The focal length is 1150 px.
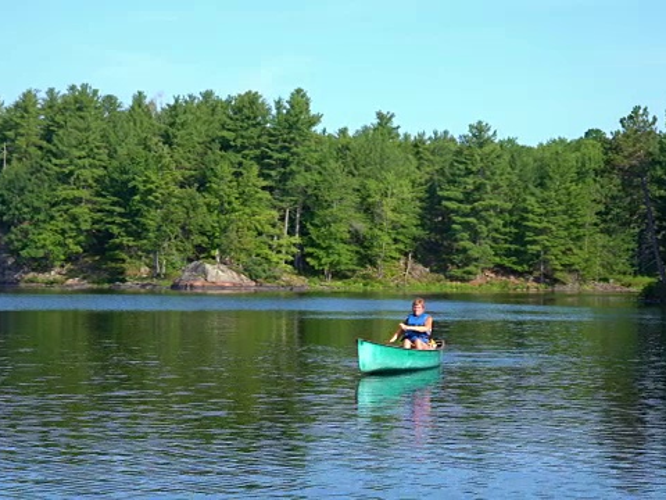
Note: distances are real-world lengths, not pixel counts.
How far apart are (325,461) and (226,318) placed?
50.6 m

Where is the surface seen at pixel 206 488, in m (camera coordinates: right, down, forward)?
(-2.37, 4.44, 21.46)

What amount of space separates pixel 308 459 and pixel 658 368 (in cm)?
2280

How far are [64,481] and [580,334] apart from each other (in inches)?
1728

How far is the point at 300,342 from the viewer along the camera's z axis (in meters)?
55.2

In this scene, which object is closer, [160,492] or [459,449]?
[160,492]

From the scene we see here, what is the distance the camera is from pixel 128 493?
2090 cm

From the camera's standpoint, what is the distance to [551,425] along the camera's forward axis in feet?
95.7

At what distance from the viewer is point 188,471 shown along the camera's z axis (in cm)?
2290

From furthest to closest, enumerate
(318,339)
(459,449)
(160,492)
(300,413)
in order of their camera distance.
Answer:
(318,339), (300,413), (459,449), (160,492)

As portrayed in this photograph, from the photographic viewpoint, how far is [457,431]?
28271 millimetres

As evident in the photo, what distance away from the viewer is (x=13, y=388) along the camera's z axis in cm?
3577

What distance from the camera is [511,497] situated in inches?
821

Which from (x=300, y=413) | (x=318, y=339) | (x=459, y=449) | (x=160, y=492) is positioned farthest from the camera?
(x=318, y=339)

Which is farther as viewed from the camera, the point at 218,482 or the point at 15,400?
the point at 15,400

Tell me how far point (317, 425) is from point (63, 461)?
727 cm

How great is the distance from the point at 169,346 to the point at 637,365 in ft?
67.6

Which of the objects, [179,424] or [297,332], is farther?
[297,332]

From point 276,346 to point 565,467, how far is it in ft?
98.0

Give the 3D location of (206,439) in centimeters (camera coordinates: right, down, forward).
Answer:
(-293, 438, 2655)

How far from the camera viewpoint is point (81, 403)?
106 ft

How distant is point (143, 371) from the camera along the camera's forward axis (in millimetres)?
41009

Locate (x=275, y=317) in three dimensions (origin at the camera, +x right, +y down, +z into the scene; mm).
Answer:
(-3835, 4485, 76501)
